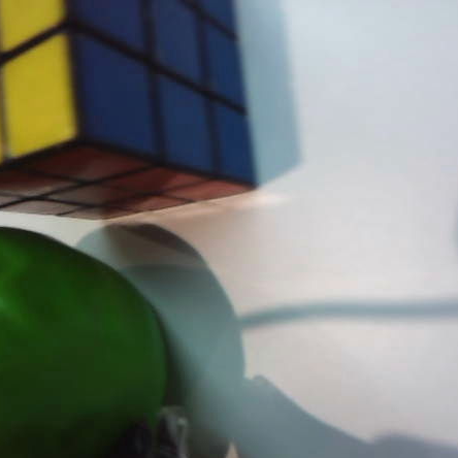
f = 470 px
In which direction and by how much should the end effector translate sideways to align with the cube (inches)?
Left: 0.4 inches
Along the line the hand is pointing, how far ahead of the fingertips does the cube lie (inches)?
Approximately 0.4 inches
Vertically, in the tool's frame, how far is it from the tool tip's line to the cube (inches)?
Up: 2.4 inches
